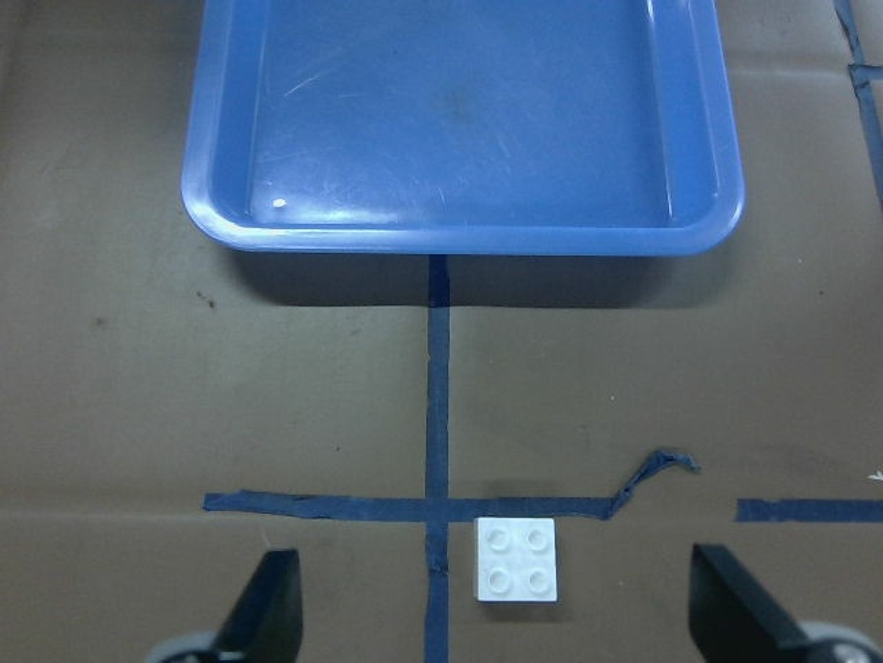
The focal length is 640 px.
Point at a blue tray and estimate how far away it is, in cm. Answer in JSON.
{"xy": [534, 127], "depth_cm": 34.6}
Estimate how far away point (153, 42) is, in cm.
35.8
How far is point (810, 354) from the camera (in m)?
0.311
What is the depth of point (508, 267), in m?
0.320
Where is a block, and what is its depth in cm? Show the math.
Position in the image: (513, 546)
Endpoints: (516, 518), (516, 601)
Apparent size = 601 − 518 = 83 px
Physical size ≈ 3.3 cm
Distance = focal length × physical size / apparent size = 640 × 3.3 / 83 = 25.4 cm
